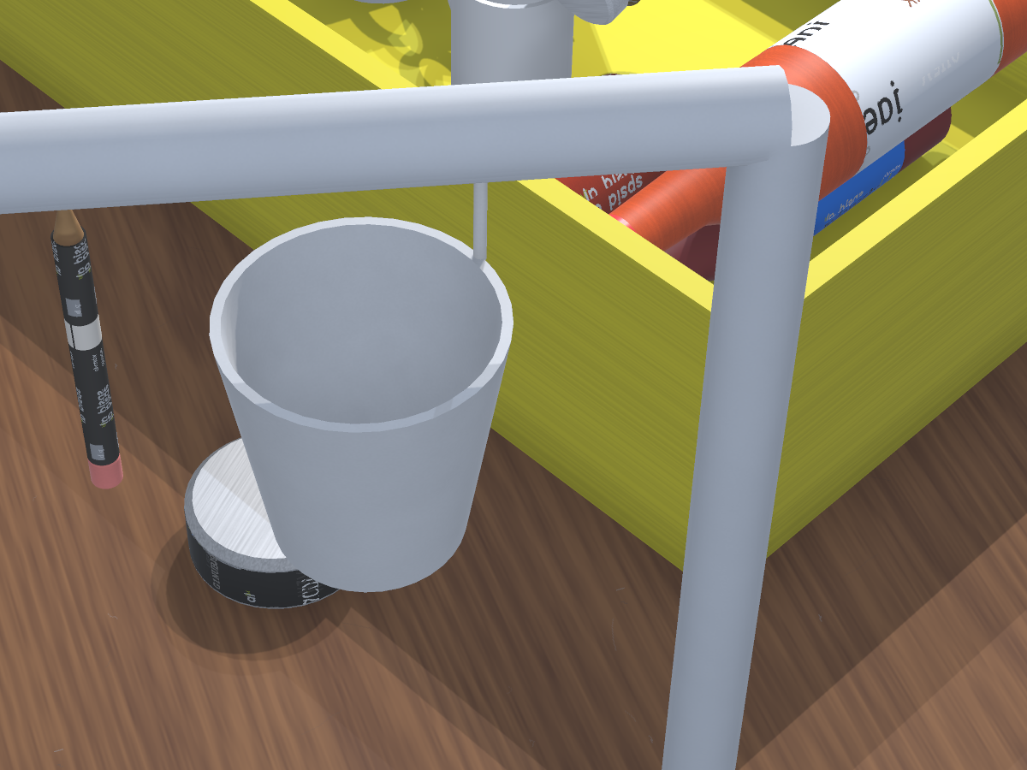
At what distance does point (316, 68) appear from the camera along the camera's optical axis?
1121mm

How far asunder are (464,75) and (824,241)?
213mm

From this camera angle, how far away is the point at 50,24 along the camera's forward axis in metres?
1.298

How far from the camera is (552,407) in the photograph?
112.7 centimetres

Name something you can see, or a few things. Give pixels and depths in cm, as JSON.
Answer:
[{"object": "cup", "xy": [364, 360], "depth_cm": 69.9}]

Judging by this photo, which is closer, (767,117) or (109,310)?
(767,117)

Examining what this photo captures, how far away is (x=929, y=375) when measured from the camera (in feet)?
3.781

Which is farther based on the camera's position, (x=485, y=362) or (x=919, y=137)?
(x=919, y=137)

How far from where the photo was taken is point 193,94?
48.09 inches

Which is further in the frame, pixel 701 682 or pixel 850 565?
pixel 850 565

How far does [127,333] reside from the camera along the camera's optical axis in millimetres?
1219

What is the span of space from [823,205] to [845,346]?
0.188 metres

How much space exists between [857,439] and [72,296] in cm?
55.7

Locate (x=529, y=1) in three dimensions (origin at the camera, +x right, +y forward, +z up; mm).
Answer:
(9, 1327, 211)

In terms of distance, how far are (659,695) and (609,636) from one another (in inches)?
1.51

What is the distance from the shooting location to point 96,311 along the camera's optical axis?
2.160 feet

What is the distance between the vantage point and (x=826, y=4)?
4.622 ft

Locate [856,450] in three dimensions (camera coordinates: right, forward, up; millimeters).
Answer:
(161, 1135, -31)
